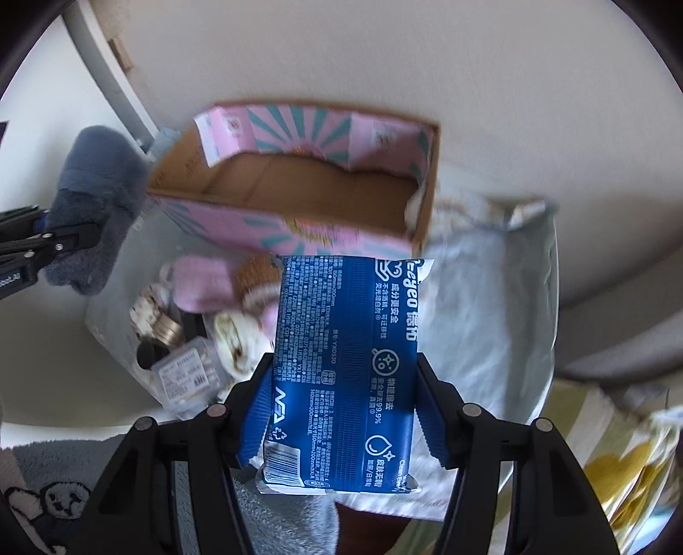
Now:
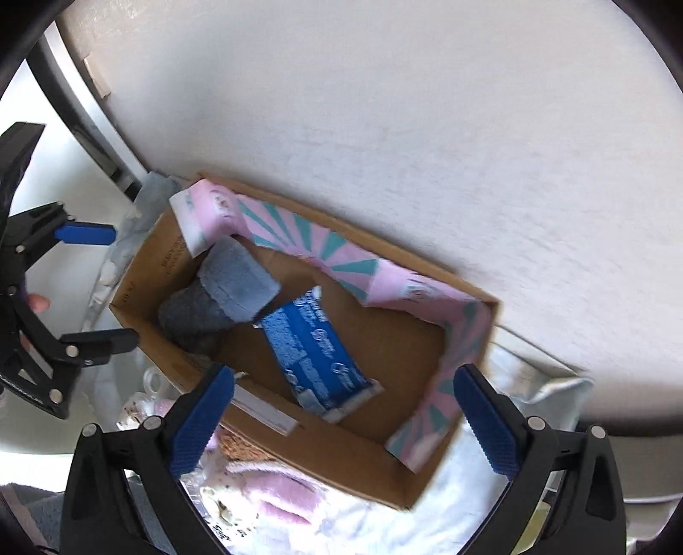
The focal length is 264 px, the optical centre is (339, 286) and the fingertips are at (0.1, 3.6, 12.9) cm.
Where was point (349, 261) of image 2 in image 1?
[332, 130]
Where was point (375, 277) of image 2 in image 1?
[350, 133]
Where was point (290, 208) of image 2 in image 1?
[287, 104]
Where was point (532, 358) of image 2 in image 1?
[496, 195]
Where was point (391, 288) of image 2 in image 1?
[364, 141]
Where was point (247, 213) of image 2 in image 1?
[253, 120]
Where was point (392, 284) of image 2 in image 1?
[364, 137]
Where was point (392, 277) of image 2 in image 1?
[362, 129]
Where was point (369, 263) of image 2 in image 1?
[346, 123]
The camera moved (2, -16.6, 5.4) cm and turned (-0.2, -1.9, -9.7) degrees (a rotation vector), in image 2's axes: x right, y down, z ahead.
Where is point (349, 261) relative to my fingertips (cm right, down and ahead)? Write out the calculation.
In image 1: (332, 130)
Lens distortion: too large to triangulate
Depth by eye ~ 21.9 cm
Right of the camera = (x - centre x) * depth / focal length = (349 - 339) * 21.9 / 264 = 0.8 cm
Down from the camera = (y - centre y) * depth / focal length = (261 - 286) * 21.9 / 264 = -2.1 cm
Offset = (right, down, depth) - fingertips = (0.8, -2.1, 21.9) - (0.1, 3.6, 12.9) = (0.7, -5.7, 9.0) cm
Would closing now pinch that exact spot? no
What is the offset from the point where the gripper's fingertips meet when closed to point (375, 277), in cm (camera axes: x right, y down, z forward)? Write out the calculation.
In image 1: (350, 133)
Lens distortion: too large to triangulate
Depth by eye ~ 21.4 cm
Right of the camera = (x - centre x) * depth / focal length = (375 - 339) * 21.4 / 264 = 2.9 cm
Down from the camera = (y - centre y) * depth / focal length = (277 - 286) * 21.4 / 264 = -0.7 cm
Offset = (right, down, depth) - fingertips = (2.9, -0.7, 21.4) - (0.1, 3.6, 12.9) = (2.8, -4.3, 8.5) cm
Would closing now pinch that exact spot? no
